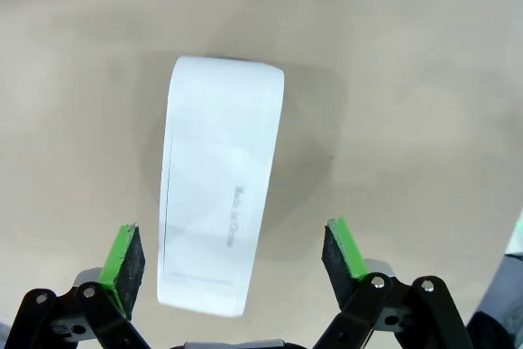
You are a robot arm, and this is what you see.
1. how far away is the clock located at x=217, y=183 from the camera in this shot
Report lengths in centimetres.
13.4 centimetres from the camera.
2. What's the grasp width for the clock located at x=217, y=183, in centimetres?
Maybe 4.5 centimetres.
